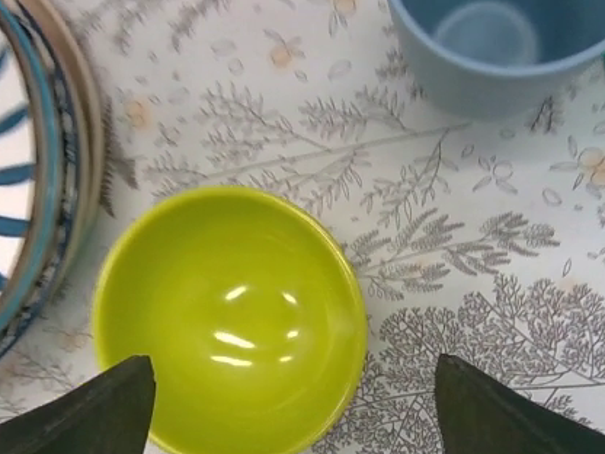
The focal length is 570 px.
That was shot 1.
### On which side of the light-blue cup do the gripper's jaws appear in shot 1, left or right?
left

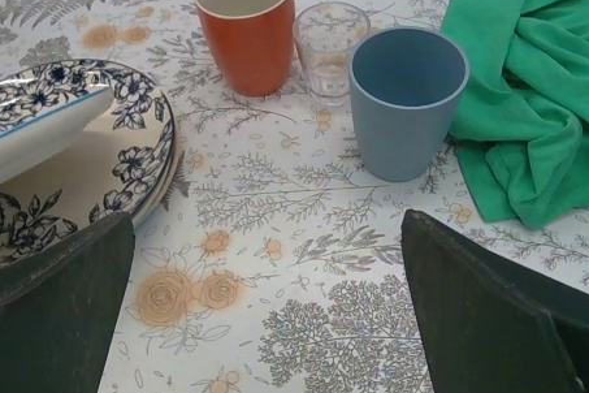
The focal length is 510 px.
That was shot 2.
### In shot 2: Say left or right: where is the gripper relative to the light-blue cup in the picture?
left

